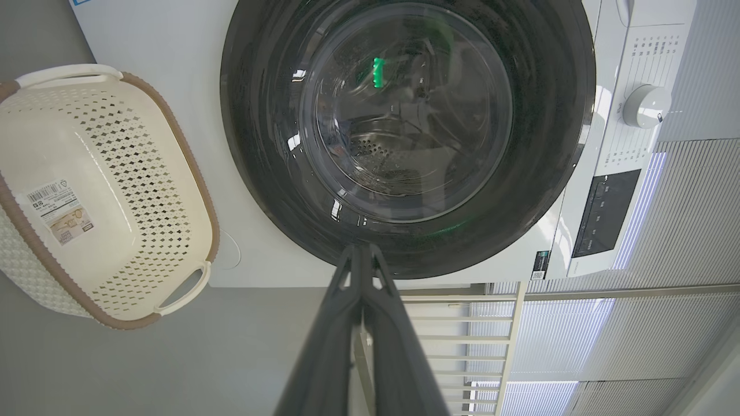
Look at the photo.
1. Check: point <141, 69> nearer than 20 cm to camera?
No
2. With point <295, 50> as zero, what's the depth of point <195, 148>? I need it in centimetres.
Relative to point <295, 50>, point <195, 148> is further back by 8.7 cm.
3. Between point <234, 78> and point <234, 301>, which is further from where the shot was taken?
Between point <234, 301> and point <234, 78>, the one lying at greater depth is point <234, 301>.
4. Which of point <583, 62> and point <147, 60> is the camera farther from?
As for point <583, 62> and point <147, 60>, the farther away is point <147, 60>.
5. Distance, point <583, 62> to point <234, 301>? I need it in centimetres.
The Euclidean distance from point <583, 62> to point <234, 301> measures 79.8 cm.
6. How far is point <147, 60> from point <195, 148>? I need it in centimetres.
The real-world distance between point <147, 60> and point <195, 148> is approximately 12.8 cm.
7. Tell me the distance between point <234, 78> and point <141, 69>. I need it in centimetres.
Measured point to point, point <234, 78> and point <141, 69> are 15.7 cm apart.
